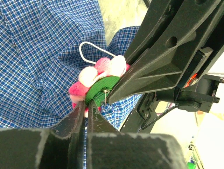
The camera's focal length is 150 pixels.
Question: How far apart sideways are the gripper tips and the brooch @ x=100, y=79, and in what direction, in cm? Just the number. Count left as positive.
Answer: -1.2

